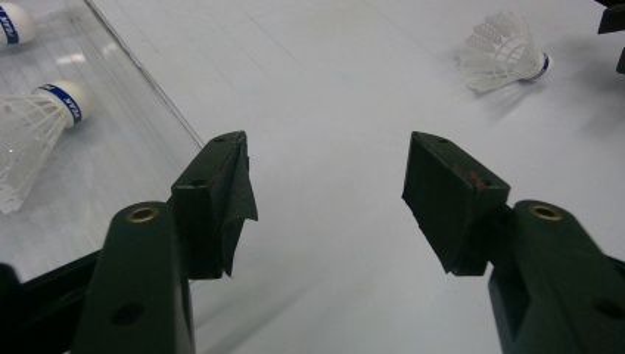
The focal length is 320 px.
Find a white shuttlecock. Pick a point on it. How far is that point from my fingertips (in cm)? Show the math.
Where the fingertips would meet: pixel (327, 163), depth ≈ 10.8 cm
White shuttlecock: pixel (501, 59), depth ≈ 29.9 cm
Ahead = object depth - fingertip depth = 29.9 - 10.8 = 19.1 cm
Right of the fingertips ≈ 17.3 cm
Down from the fingertips ≈ -10.6 cm
Distance = √(ahead² + right² + down²) = √(19.1² + 17.3² + (-10.6)²) = 27.9 cm
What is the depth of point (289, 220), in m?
0.20
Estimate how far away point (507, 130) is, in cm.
26.7
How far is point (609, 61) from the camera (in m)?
0.34
